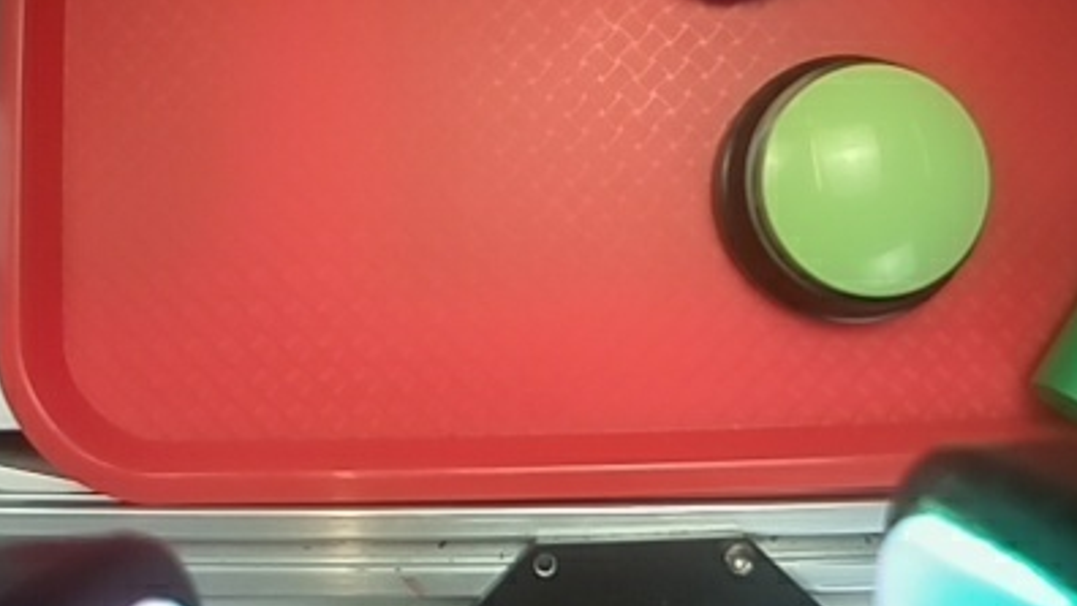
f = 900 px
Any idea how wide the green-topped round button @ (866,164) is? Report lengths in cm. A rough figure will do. 7 cm or so.
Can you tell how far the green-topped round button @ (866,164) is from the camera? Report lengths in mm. Somewhere near 270 mm.
